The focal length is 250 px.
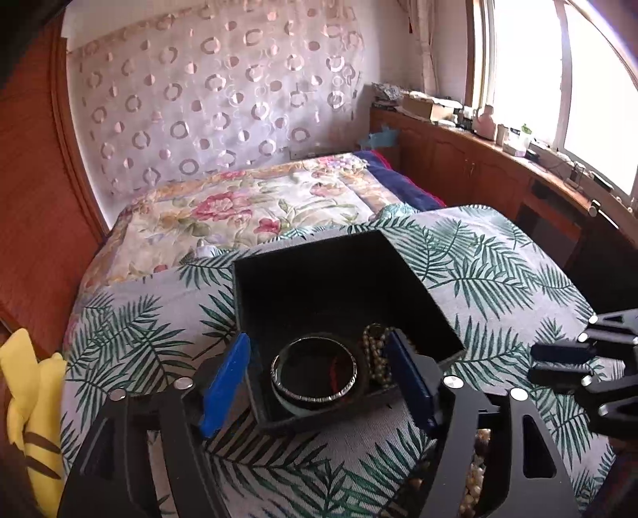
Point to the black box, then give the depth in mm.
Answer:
(342,279), 218 mm

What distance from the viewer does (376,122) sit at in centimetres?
182.4

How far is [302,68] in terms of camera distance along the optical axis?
140.7cm

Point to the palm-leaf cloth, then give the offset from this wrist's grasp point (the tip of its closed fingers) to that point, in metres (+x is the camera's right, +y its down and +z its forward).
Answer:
[498, 271], offset (0.225, -0.035, 0.117)

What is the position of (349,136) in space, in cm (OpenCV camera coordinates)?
(26.9, -118.5, 191.4)

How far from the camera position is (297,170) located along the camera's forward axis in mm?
1199

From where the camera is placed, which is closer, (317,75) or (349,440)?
(349,440)

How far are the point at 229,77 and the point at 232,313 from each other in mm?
1895

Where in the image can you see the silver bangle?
(313, 372)

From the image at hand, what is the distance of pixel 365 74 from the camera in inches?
61.70

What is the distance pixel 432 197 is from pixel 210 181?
1.09 m

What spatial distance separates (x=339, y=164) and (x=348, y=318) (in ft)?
3.93

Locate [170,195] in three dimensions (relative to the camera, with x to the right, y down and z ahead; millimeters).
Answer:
(-754, -388, 1040)

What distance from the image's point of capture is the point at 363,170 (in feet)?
3.87

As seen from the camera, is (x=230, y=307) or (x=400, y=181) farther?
(x=400, y=181)

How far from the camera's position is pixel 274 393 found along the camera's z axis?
0.16 m

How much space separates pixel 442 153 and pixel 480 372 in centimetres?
158.4

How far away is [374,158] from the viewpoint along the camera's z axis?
4.240 ft

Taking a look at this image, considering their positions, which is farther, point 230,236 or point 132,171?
point 132,171

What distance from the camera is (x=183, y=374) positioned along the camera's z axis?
0.563 ft
